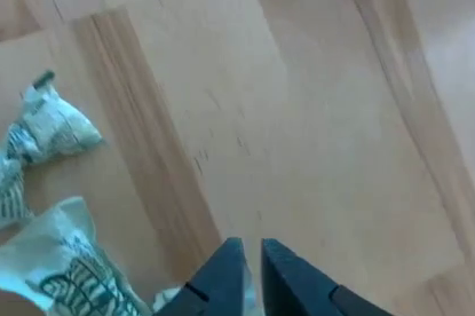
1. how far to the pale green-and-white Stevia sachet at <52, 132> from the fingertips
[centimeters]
Approximately 6.8 cm.
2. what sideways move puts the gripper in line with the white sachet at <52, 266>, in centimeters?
It comes to 5.8 cm left.
